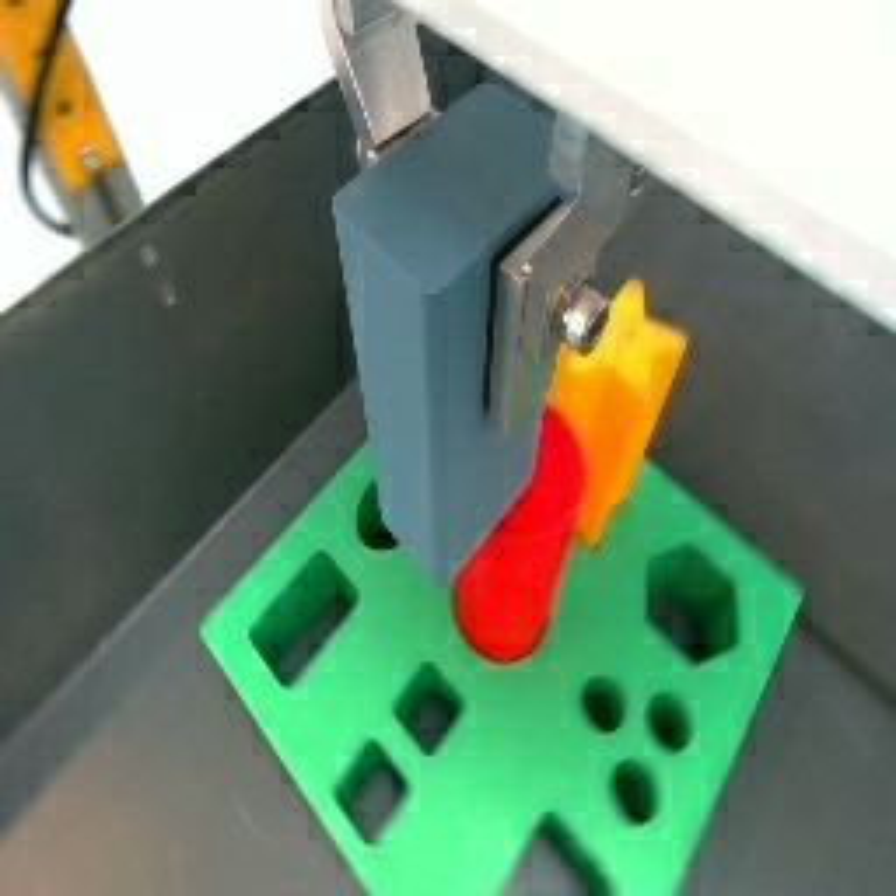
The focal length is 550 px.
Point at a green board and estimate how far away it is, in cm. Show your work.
Location: (435, 768)
Opposite edges: (220, 664), (762, 691)
Size in the image = sqrt((762 - 220)**2 + (691 - 664)**2) = 543 px
Real size ~ 27.3 cm
Distance from the camera = focal length * real size / size in the image = 550 * 27.3 / 543 = 27.7 cm
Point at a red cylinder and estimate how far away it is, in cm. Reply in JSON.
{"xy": [505, 593], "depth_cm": 22.8}
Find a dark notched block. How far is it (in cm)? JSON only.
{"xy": [421, 232], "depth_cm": 11.2}
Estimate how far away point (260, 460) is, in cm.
38.1
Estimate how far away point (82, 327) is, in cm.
27.9
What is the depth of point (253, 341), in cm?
35.1
